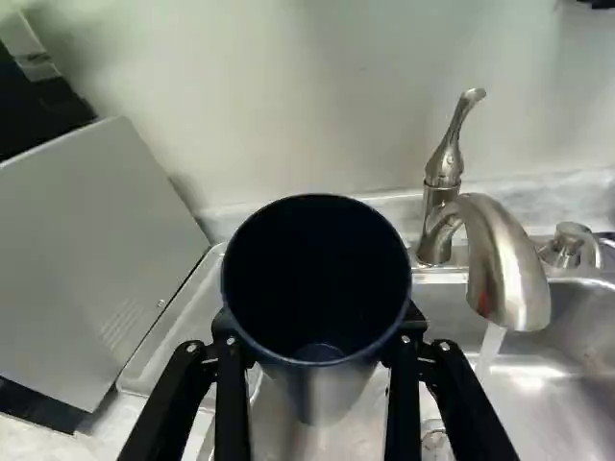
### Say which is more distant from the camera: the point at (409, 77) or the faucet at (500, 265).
The point at (409, 77) is farther.

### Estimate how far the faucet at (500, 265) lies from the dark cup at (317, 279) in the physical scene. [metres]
roughly 0.129 metres

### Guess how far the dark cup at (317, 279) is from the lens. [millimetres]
I'd say 165 millimetres.

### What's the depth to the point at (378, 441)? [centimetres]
I'd say 40.7 centimetres.

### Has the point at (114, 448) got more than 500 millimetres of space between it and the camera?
no

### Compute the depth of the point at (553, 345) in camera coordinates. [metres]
That's 0.397 metres.

